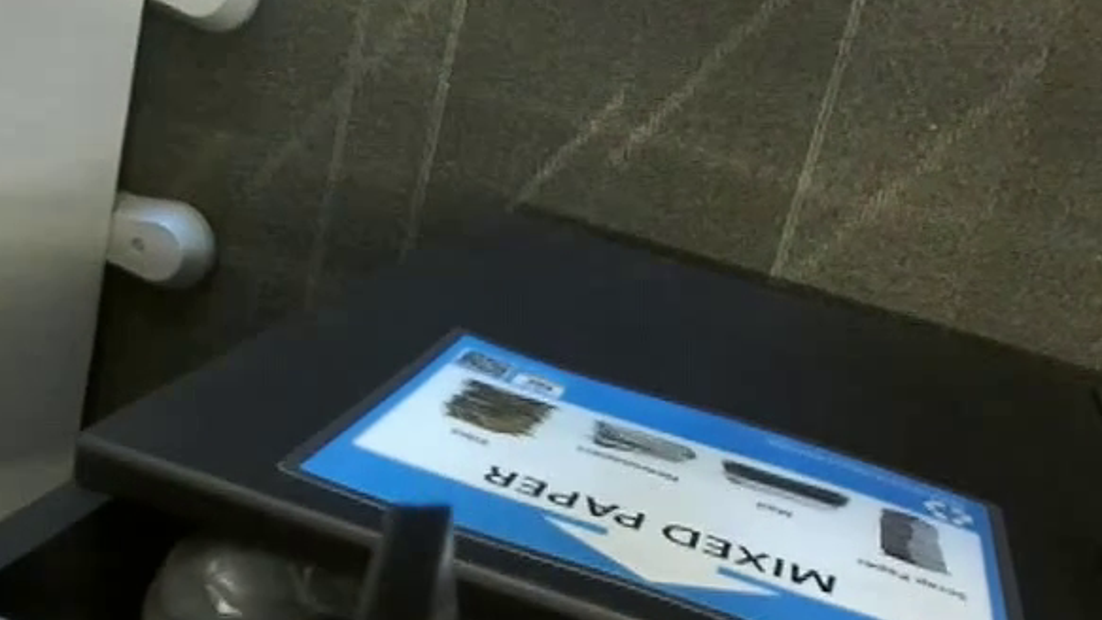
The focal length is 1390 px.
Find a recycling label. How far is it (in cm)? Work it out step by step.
Pixel: (656, 494)
Edges: (381, 399), (1016, 617)
Size in pixels = √((1016 - 381)² + (617 - 399)²) = 671 px
Physical size ≈ 28.5 cm
Distance from the camera = focal length · physical size / size in pixels = 1390 · 28.5 / 671 = 59.0 cm
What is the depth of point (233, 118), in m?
1.20
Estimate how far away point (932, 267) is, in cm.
109.2
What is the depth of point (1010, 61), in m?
1.04
